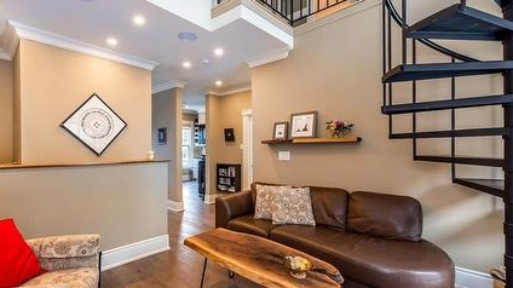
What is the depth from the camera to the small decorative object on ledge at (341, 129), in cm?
303.5
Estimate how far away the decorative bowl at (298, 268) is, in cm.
166.8
